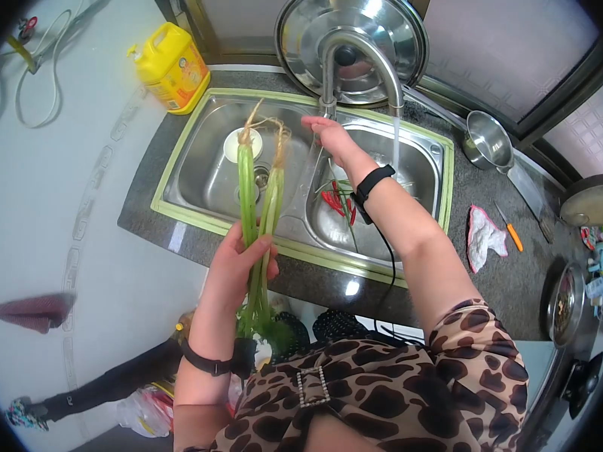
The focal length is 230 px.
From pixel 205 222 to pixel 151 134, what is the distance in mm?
379

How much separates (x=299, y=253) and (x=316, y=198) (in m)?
0.198

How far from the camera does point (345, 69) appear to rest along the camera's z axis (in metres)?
0.466

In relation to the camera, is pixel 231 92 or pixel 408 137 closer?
pixel 408 137

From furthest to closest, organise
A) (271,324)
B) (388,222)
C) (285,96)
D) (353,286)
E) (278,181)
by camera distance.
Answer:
(285,96) > (353,286) > (271,324) > (388,222) > (278,181)

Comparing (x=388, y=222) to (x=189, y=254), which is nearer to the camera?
(x=388, y=222)

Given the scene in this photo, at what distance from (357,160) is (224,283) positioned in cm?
28.1

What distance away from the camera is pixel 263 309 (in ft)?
1.177

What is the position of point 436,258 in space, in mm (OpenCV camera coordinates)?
(168, 41, 253)

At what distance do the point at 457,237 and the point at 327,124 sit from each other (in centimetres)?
41.1

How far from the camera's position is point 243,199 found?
288mm

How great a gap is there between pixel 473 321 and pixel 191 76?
810 mm

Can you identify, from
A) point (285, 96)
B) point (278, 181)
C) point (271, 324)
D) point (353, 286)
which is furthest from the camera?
point (285, 96)

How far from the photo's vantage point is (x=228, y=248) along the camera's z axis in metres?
0.295

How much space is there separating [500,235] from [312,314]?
0.952 meters

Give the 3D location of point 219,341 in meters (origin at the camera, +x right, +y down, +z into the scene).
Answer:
(-0.111, 0.155, 0.270)

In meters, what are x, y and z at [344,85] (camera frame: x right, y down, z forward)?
(0.119, -0.401, 0.565)

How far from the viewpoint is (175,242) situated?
0.532m

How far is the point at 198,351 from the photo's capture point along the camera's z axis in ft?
0.852

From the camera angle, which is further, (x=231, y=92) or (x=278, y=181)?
(x=231, y=92)

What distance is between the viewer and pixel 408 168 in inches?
24.70

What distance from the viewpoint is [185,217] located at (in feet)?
1.785

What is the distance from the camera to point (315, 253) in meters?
0.504
